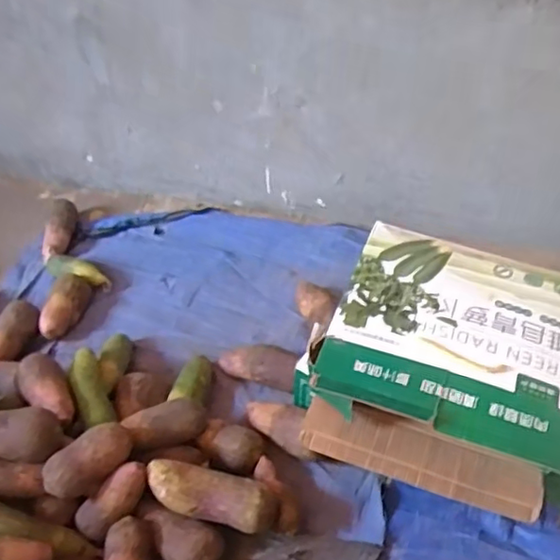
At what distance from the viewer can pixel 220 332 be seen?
121.4 centimetres

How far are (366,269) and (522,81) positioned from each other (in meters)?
0.500

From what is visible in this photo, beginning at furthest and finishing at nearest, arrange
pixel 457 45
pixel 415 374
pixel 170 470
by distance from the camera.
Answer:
pixel 457 45, pixel 170 470, pixel 415 374

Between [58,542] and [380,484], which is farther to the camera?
[380,484]

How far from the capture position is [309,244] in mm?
1374

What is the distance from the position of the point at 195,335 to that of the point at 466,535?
0.630 metres

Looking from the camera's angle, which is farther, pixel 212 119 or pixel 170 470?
pixel 212 119

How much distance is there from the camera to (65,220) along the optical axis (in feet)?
4.651

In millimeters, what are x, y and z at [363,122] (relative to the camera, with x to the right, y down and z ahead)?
(165, -305, 1252)

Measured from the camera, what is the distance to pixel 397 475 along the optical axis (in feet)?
2.670

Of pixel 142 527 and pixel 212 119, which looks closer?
pixel 142 527

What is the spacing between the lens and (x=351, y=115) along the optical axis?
1247 mm

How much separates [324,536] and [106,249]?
82.9 cm

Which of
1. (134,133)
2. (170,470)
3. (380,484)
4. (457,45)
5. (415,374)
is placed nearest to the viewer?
(415,374)

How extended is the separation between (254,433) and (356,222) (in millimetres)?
644

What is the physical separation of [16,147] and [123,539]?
1.040 m

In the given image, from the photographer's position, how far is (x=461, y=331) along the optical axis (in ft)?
2.657

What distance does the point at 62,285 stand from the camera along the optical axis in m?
1.222

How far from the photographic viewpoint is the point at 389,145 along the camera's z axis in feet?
4.154

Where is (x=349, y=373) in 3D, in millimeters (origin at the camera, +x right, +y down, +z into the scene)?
(89, 122, 760)

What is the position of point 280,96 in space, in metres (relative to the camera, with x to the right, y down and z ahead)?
(0.002, -0.357, 1.266)

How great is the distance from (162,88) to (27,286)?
51.8 centimetres

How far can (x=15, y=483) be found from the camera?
851mm
